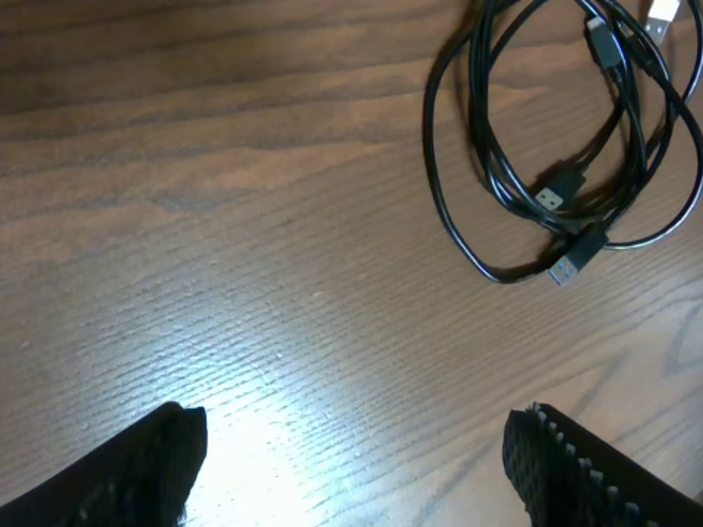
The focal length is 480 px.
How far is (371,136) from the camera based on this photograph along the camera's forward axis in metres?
0.22

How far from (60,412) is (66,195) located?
0.08 metres

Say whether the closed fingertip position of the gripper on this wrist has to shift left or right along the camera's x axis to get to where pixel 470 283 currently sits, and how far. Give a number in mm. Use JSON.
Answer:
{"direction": "right", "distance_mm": 63}

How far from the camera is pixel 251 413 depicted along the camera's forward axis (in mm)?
215

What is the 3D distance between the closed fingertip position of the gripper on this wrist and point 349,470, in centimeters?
16.2

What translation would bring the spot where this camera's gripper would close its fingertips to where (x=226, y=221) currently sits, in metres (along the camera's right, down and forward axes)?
(-0.052, -0.051, 0.103)

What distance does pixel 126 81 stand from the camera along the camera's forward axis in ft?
0.58

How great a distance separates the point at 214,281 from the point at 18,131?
8.7 cm

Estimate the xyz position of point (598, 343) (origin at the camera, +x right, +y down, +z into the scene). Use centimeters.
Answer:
(15.9, 5.1, 30.3)

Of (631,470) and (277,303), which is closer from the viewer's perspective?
(631,470)

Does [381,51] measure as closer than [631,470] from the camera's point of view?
No

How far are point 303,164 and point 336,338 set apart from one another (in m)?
0.08

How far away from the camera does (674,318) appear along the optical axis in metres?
0.33

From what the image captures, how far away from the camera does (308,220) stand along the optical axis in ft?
0.70

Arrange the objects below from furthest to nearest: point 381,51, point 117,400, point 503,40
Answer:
point 503,40
point 381,51
point 117,400

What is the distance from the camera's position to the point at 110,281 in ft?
0.60

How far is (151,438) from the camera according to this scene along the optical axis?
0.08 m

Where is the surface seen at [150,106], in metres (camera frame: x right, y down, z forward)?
(-0.076, -0.060, 0.180)

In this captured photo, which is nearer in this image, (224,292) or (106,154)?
(106,154)

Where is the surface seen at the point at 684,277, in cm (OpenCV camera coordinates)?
(23.5, 1.0, 32.9)

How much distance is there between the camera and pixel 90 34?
16.9 cm

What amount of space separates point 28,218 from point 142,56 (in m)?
0.07

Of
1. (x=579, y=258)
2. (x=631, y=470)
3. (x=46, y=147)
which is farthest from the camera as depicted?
(x=579, y=258)

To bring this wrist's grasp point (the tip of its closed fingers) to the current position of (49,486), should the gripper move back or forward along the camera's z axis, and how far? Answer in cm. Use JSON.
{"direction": "back", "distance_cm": 3.2}

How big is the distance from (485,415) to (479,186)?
131mm

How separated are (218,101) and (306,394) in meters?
0.14

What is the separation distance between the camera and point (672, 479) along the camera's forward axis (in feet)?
1.19
